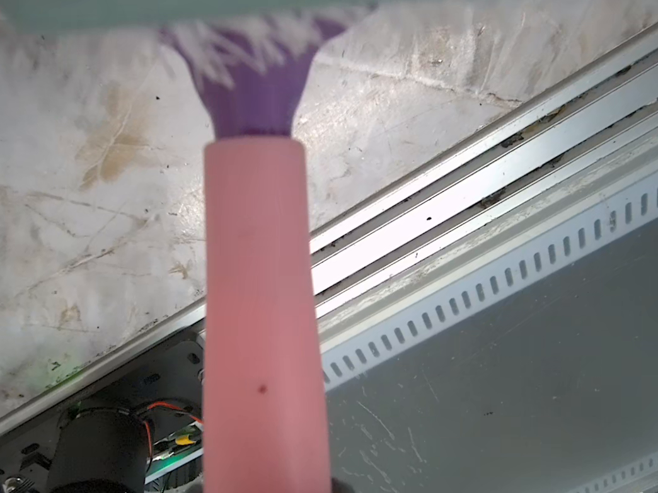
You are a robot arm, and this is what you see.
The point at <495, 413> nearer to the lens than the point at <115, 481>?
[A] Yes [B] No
B
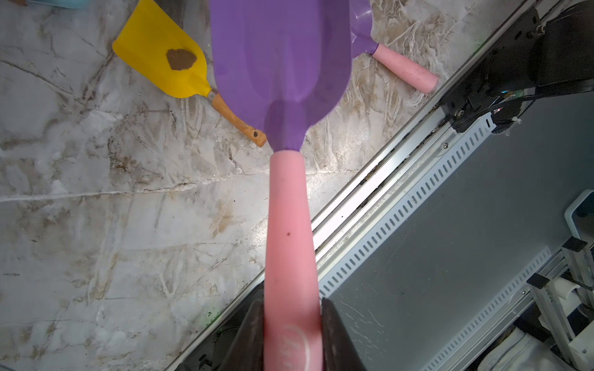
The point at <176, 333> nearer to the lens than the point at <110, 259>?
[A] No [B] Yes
A
